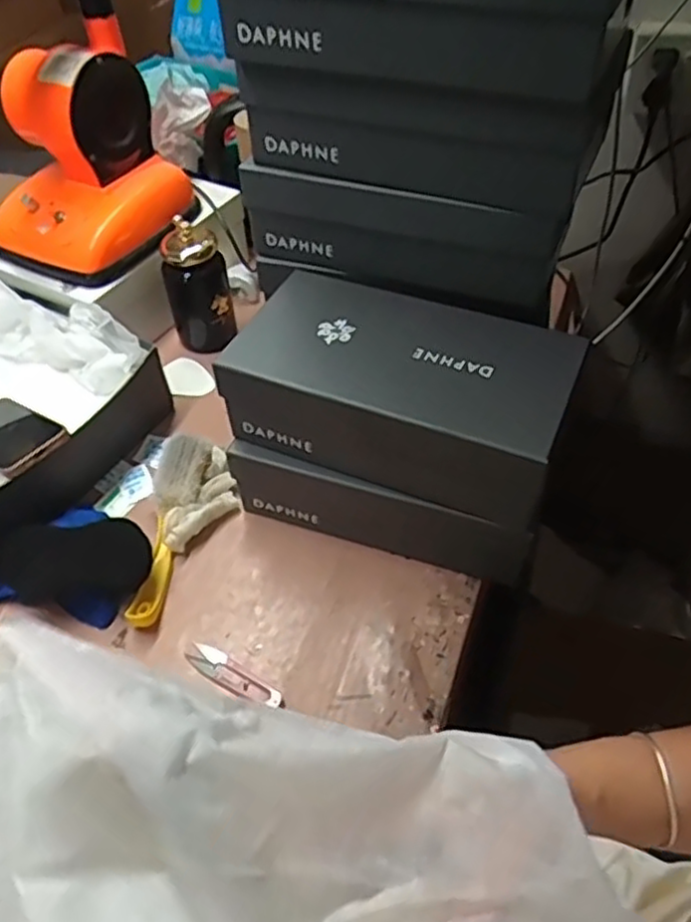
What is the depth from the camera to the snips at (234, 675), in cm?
63.3
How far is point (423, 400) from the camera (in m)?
0.61
